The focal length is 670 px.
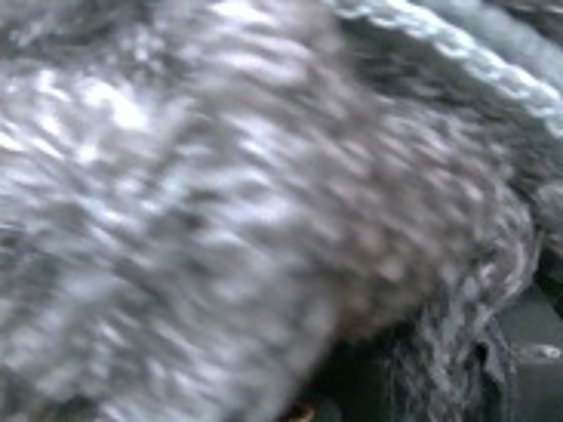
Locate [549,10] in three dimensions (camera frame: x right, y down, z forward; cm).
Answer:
(3.6, -2.7, 8.8)

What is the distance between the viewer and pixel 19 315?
7.9 centimetres

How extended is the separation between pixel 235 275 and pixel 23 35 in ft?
0.14

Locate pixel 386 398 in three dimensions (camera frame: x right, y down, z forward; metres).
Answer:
(0.013, 0.022, 0.077)

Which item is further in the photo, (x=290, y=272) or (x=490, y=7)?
(x=490, y=7)

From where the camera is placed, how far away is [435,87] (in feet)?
0.29

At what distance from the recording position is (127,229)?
7.2 centimetres

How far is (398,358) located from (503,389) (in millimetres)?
14

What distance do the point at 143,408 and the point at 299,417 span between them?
0.02 metres

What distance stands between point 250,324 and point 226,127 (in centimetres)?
2.0

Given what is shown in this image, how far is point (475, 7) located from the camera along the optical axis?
0.289 ft

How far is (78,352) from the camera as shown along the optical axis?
0.08m

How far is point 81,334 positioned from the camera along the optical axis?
0.08 metres

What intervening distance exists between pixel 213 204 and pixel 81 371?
2.6 centimetres

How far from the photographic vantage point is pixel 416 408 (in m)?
0.08

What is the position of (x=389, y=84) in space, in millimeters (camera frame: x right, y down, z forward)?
(14, -16, 88)

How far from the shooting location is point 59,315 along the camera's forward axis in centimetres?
7.7

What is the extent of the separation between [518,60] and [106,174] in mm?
54

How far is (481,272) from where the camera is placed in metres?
0.09
